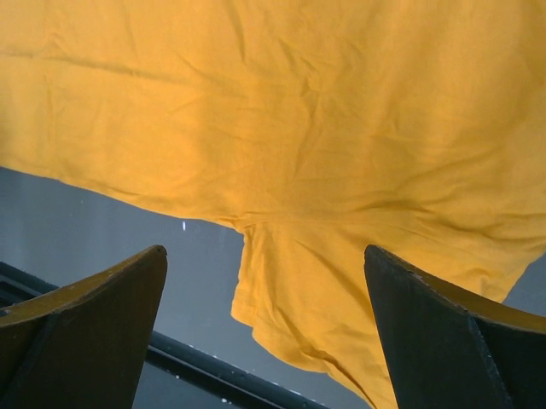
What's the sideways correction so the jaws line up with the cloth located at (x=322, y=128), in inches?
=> Right by 1.5 inches.
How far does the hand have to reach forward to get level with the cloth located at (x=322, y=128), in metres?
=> About 0.106 metres.
